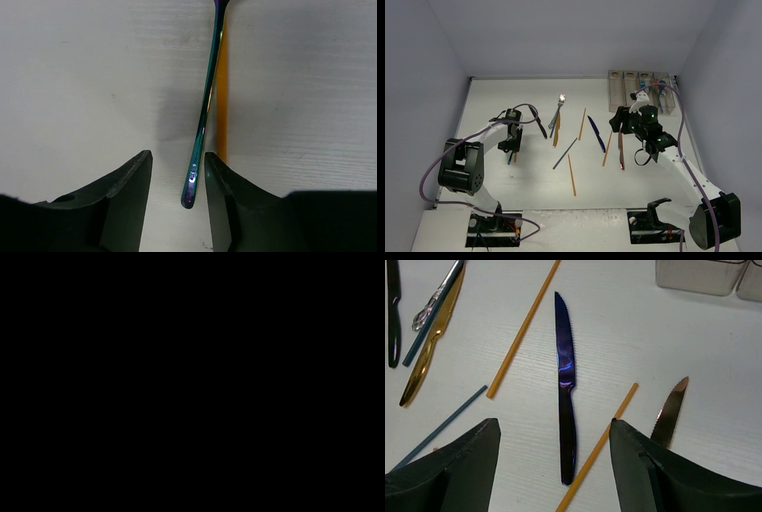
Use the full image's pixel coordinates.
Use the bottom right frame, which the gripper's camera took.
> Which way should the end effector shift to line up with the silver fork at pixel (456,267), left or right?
left
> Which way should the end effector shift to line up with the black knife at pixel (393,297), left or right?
left
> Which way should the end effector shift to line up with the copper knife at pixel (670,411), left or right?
right
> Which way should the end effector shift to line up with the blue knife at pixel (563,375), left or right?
right
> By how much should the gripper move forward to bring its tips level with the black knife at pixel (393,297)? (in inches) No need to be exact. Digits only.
12
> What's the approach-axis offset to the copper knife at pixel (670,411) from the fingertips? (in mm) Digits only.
96
